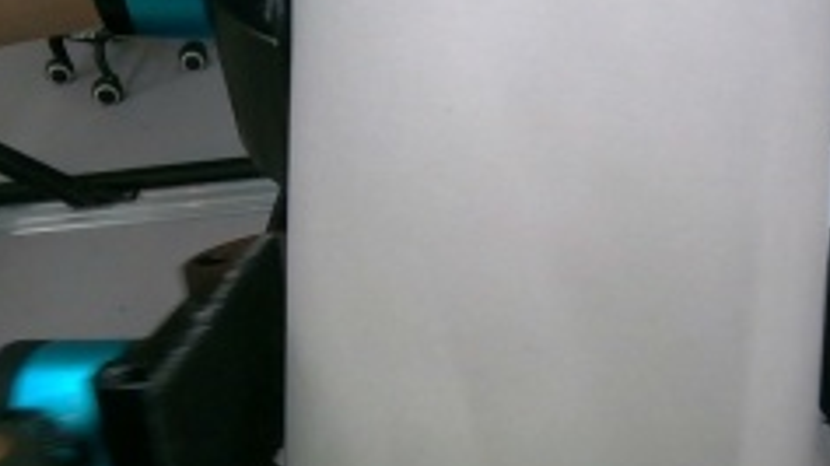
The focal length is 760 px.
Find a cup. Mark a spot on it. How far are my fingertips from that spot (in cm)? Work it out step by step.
Where the fingertips would meet: pixel (553, 366), depth: about 11.2 cm
Cup: pixel (548, 324), depth: about 6.8 cm
Ahead = object depth - fingertip depth = 6.8 - 11.2 = -4.4 cm
Right of the fingertips: about -0.4 cm
Down from the fingertips: about -0.6 cm
Straight-line distance = sqrt(ahead^2 + right^2 + down^2) = sqrt((-4.4)^2 + (-0.4)^2 + (-0.6)^2) = 4.5 cm
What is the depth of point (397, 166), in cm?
6.9
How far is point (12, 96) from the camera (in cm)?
187.0
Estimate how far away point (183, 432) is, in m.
0.074
